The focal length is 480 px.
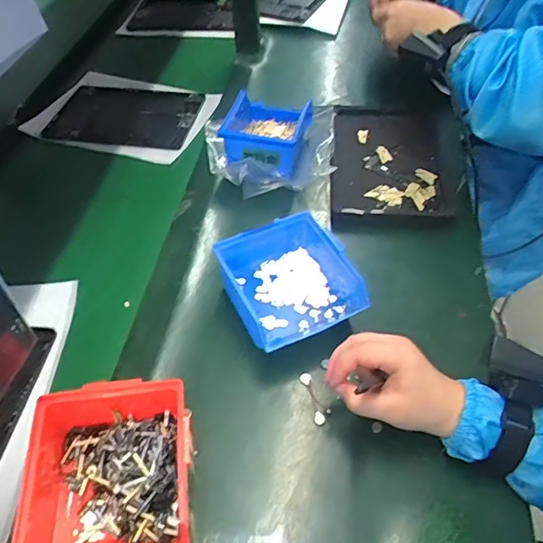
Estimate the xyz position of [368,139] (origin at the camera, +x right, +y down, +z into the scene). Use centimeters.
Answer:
(14.0, -19.1, 69.2)

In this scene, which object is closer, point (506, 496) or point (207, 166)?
point (506, 496)

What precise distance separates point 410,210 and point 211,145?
30.9 centimetres

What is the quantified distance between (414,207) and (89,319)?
419mm

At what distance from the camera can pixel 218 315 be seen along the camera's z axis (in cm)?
55.0

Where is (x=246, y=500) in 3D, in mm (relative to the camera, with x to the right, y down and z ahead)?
(-22, 196, 411)

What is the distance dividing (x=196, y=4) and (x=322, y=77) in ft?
1.165

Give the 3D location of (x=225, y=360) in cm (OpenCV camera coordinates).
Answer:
(-4.9, 9.4, 50.8)

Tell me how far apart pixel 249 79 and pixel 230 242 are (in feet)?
1.523

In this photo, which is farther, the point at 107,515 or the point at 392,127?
the point at 392,127

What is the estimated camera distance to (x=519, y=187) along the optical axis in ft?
2.421

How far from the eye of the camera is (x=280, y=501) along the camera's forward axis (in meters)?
0.408

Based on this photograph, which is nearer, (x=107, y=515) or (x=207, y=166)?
(x=107, y=515)

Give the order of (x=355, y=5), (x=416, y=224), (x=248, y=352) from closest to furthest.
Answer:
(x=248, y=352) < (x=416, y=224) < (x=355, y=5)

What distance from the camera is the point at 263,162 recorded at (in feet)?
2.116

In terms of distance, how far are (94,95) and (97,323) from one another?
18.36 inches

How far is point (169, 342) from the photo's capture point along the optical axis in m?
0.510

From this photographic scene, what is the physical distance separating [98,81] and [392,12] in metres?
0.532

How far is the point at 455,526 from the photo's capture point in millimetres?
389

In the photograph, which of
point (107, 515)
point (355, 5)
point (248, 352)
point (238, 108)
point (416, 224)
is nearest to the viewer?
point (107, 515)

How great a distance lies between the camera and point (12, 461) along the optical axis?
0.425 meters

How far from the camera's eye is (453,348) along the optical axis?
0.510 metres

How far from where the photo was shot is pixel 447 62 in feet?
1.860
